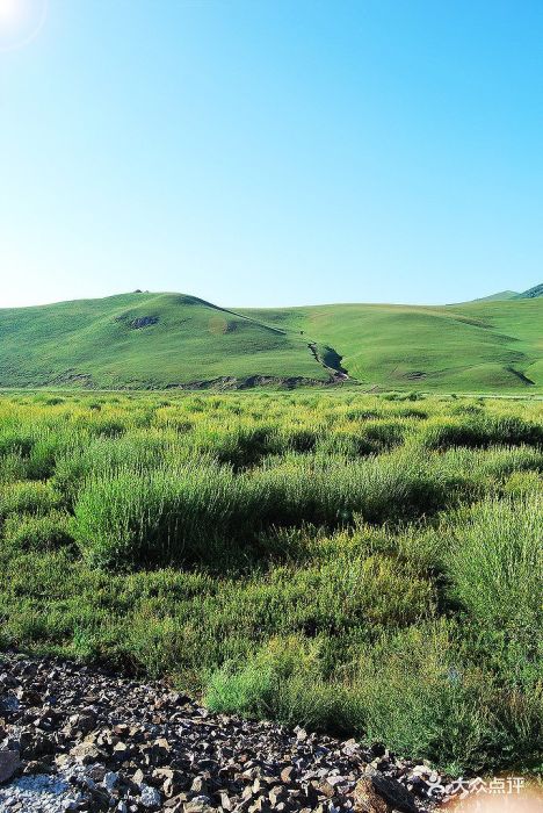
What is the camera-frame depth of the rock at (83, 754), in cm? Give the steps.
Edge pixels: (69, 754), (101, 754)
Physical span parallel to the image plane ~ 19.1 cm
Apparent span = 101 - 69 = 32 px
Focal length ~ 590 px
Distance = focal length * physical span / apparent span = 590 * 19.1 / 32 = 352.2 cm
